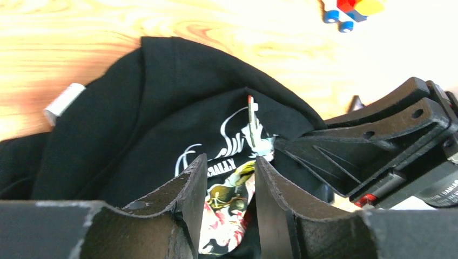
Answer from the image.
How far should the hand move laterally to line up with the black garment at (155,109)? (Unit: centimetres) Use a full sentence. Laterally, the black garment lies away from the gripper tips by 6.6 centimetres left.
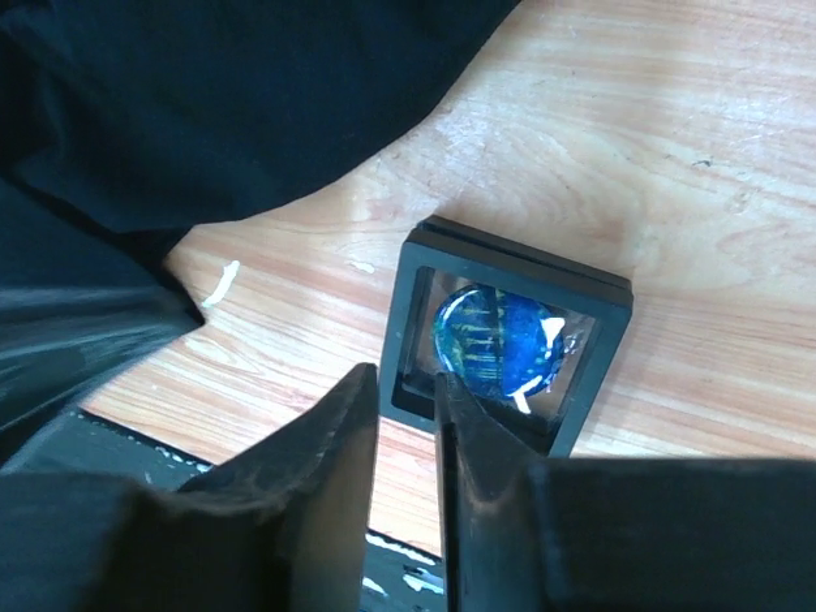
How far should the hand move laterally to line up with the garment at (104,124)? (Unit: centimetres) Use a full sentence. Laterally, the garment at (104,124) lies away from the gripper tips by 10.2 centimetres left.
